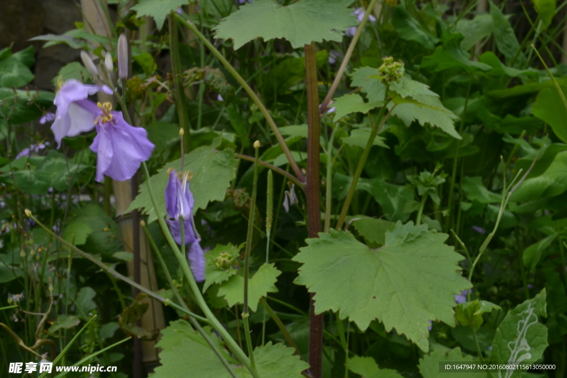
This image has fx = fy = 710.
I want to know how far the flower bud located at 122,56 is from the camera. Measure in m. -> approx. 0.221 m
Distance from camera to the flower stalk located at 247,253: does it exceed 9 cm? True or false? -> true
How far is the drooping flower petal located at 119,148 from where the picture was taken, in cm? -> approx. 21.7 cm
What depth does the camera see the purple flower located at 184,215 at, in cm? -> approx. 22.9 cm
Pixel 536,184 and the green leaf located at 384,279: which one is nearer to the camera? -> the green leaf located at 384,279
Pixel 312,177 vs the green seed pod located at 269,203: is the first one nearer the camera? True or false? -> false
